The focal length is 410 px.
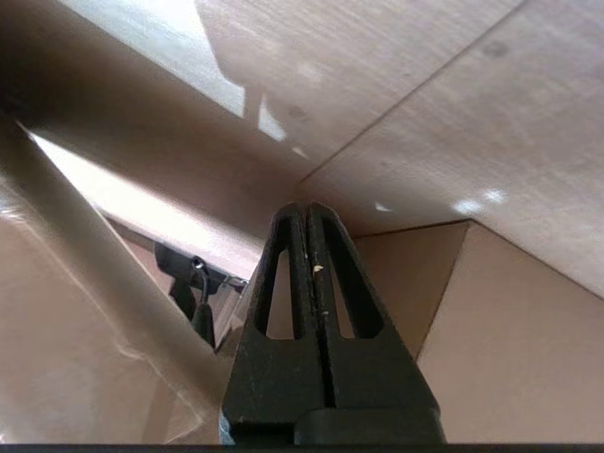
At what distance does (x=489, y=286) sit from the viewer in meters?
0.17

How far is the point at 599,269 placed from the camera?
0.559 ft

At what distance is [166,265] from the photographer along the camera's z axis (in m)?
1.40

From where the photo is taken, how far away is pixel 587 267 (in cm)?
17.1
